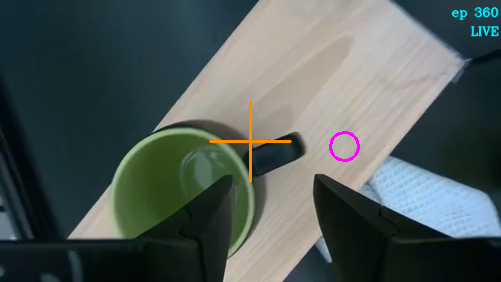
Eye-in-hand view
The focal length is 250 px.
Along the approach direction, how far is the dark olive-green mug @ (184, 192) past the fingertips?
4.8 inches.

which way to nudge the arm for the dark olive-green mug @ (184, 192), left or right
Left.

